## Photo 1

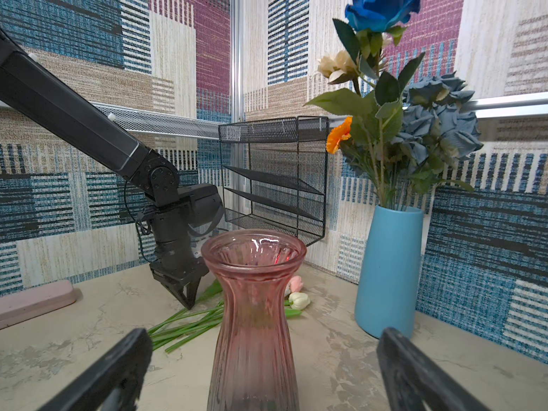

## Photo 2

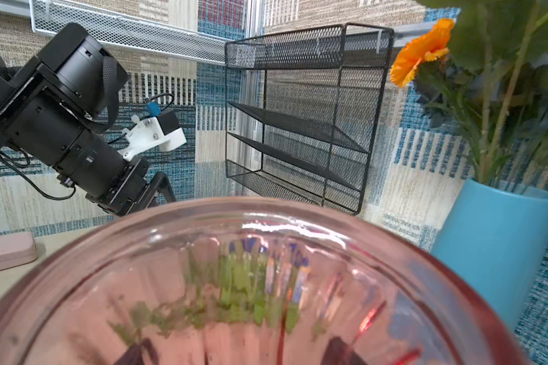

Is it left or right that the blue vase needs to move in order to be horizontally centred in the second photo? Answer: Left.
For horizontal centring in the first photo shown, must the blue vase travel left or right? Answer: Left.
